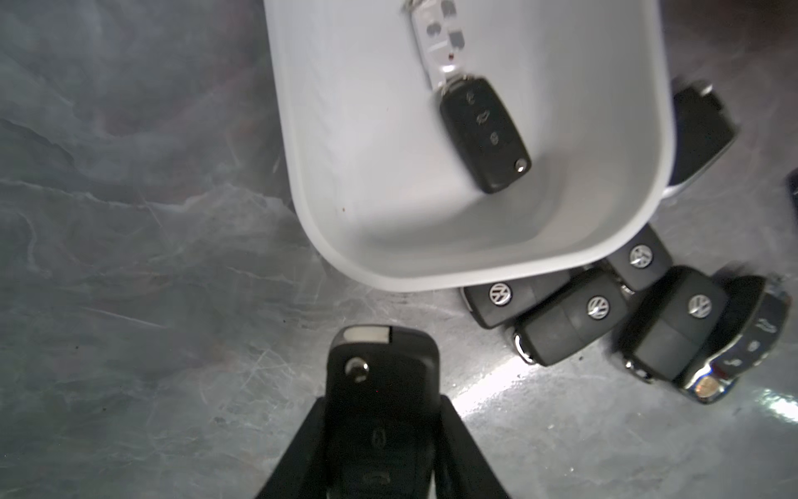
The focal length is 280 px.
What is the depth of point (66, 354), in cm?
19.2
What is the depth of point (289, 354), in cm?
18.6
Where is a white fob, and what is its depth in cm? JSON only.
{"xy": [435, 35], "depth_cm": 18.0}
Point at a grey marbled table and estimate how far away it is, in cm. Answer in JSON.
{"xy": [130, 259], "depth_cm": 19.0}
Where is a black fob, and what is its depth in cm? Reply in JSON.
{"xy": [483, 134], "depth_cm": 16.2}
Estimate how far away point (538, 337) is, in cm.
16.5
